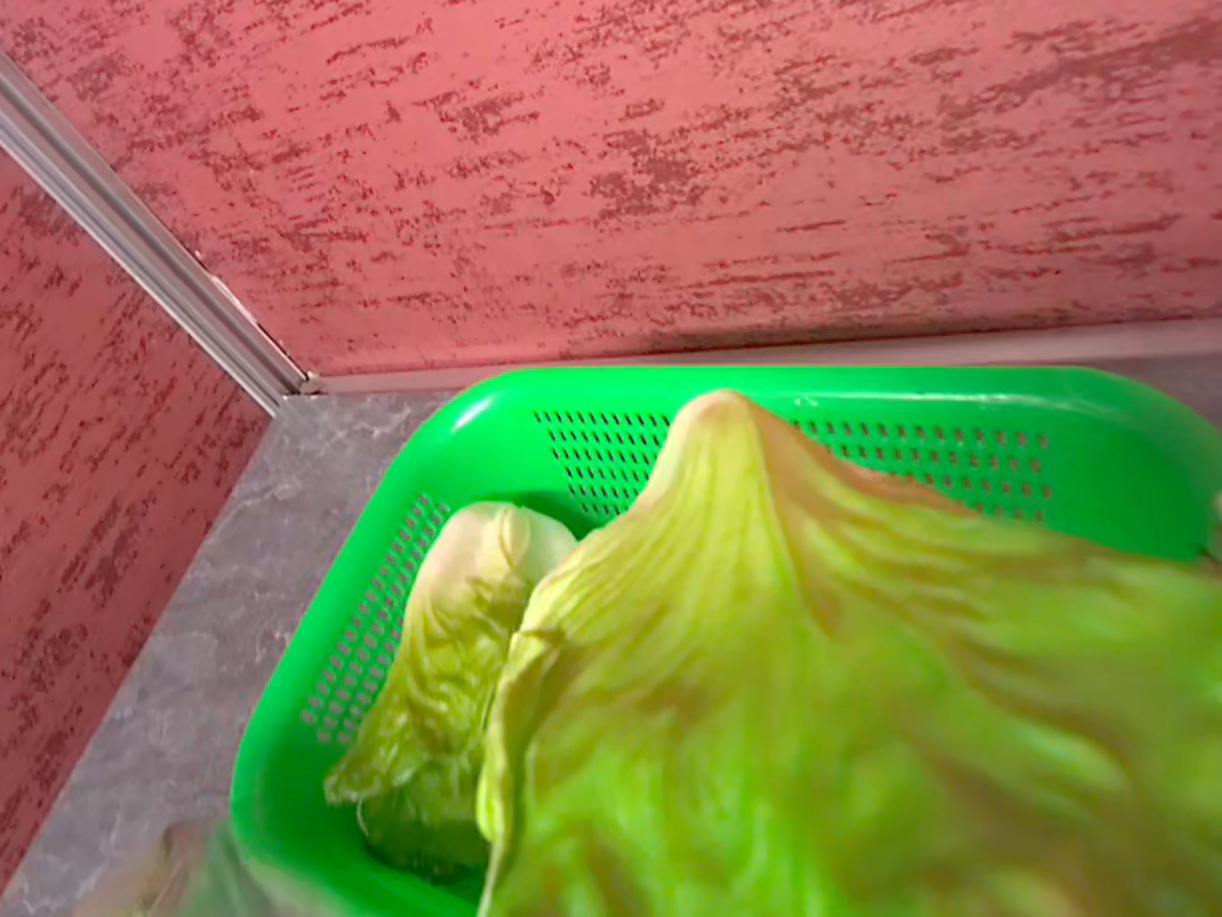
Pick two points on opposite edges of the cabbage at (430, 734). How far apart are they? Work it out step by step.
True size ≈ 17.0 cm
Endpoints: (395, 863), (495, 502)
Apparent size = √((495 - 395)² + (863 - 502)²) = 375 px
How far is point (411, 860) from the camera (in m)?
0.414
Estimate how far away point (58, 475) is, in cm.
71.0
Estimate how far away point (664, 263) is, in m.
0.544
